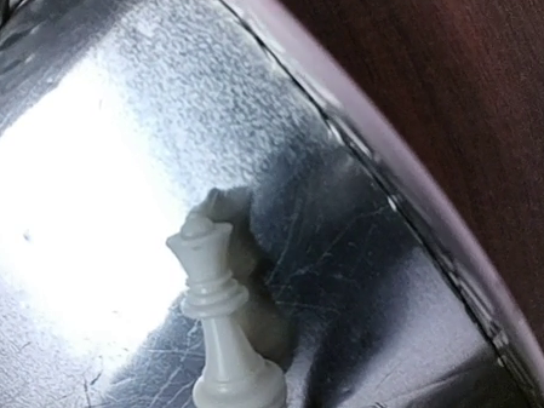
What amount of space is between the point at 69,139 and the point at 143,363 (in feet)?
0.18

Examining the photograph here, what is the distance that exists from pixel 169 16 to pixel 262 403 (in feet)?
0.25

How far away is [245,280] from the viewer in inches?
3.28

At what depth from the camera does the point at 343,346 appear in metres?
0.09

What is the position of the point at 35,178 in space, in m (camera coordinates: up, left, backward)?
(0.006, 0.051, -0.079)

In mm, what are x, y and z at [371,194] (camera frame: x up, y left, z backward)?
(2, -19, -78)

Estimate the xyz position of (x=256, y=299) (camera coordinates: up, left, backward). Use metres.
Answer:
(-0.020, 0.003, -0.084)

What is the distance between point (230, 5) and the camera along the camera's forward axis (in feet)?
0.23

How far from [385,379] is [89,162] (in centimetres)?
8.2

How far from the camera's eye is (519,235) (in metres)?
0.08

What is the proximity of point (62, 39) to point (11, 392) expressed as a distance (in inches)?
3.89

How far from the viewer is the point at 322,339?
0.284ft

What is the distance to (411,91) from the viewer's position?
75 millimetres

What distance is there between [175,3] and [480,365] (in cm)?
10.5

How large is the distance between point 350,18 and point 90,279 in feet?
0.25

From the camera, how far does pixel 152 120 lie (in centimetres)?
7.5

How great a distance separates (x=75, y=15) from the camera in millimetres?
70

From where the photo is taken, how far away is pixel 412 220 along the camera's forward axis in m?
0.08
